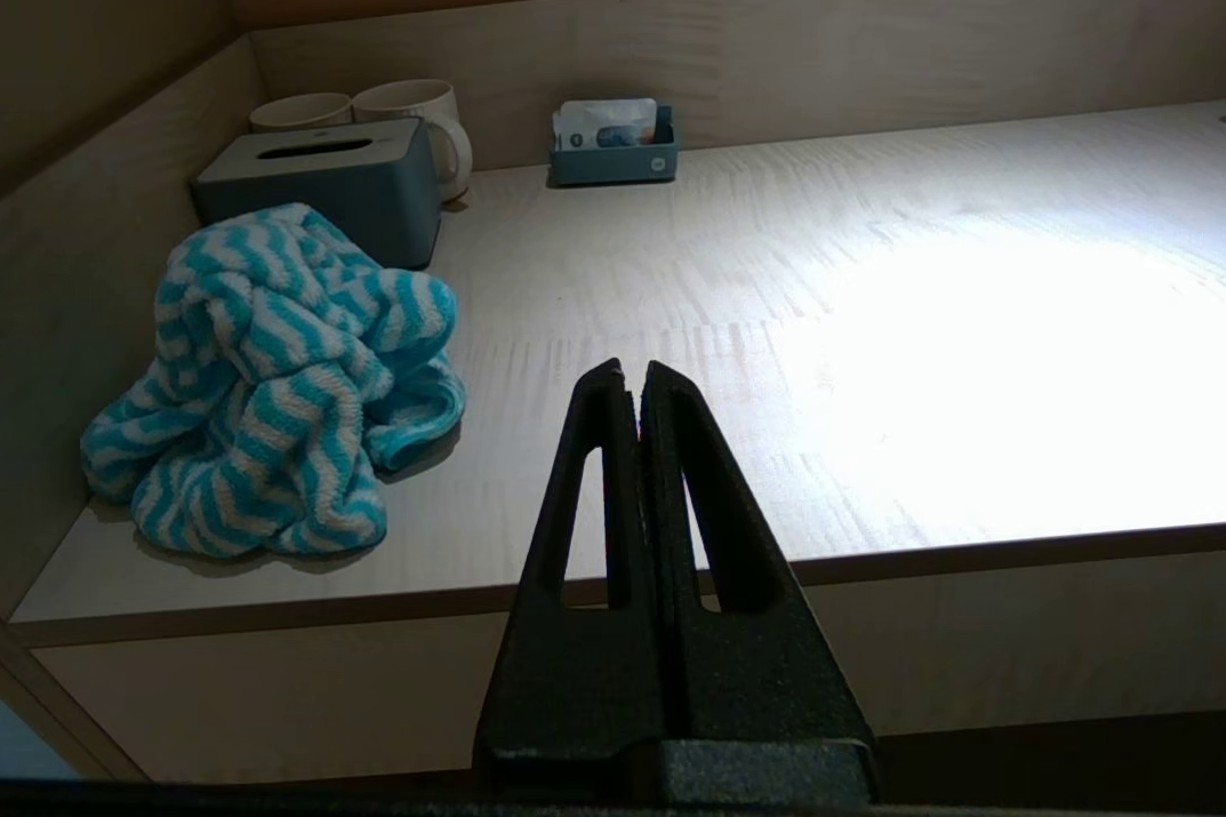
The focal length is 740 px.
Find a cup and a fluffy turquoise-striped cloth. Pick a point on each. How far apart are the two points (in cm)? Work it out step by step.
Cup: pixel (297, 112), depth ≈ 63.6 cm
Fluffy turquoise-striped cloth: pixel (297, 392), depth ≈ 33.4 cm
Difference in the image plane ≈ 27.5 cm
Depth difference = 63.6 − 33.4 = 30.2 cm
Total distance = √(difference in the image plane² + depth difference²) = √(27.5² + 30.2²) = 40.8 cm
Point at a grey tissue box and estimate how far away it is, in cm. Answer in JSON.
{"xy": [353, 169], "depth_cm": 51.6}
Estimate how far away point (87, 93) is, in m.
0.445
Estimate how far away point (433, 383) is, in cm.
40.1
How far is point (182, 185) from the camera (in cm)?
51.6
